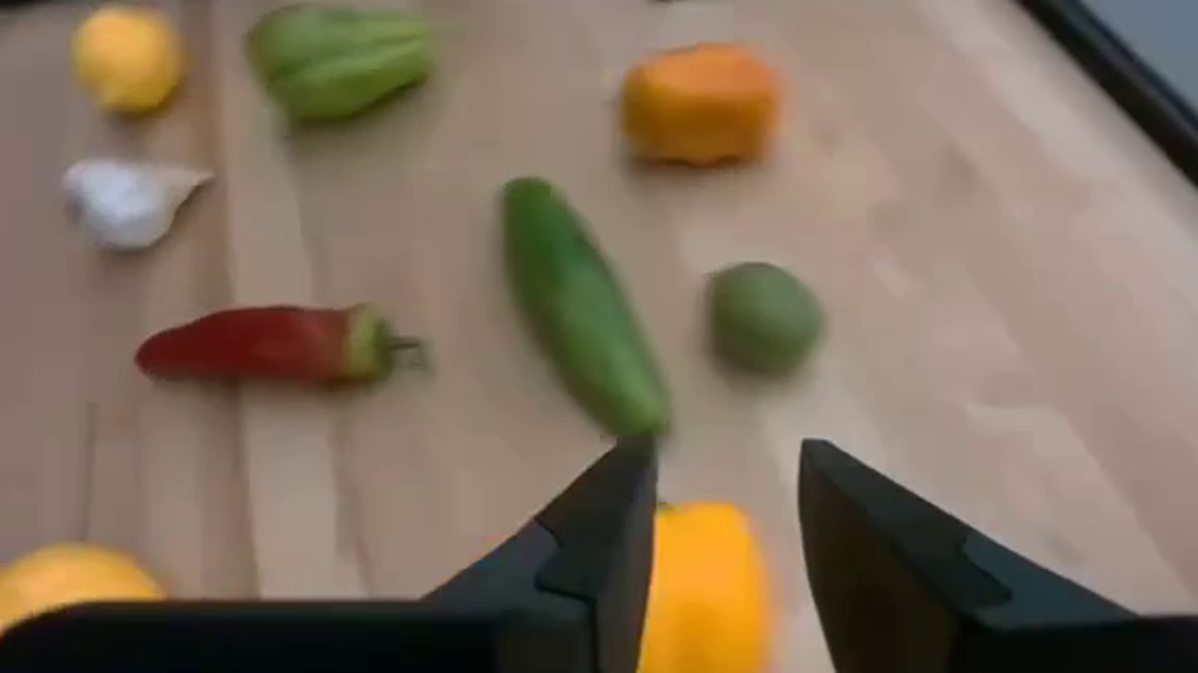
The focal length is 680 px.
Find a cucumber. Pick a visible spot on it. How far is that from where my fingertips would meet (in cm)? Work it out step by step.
Where the fingertips would meet: at (738, 463), depth ~ 10.9 cm
Cucumber: at (571, 301), depth ~ 31.2 cm
Forward = object depth - fingertip depth = 31.2 - 10.9 = 20.3 cm
Right of the fingertips ~ -5.7 cm
Down from the fingertips ~ -4.0 cm
Total distance = sqrt(forward**2 + right**2 + down**2) = sqrt(20.3**2 + (-5.7)**2 + (-4.0)**2) = 21.5 cm
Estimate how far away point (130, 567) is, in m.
0.267
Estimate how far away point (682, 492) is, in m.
0.309
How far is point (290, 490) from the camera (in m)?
0.309
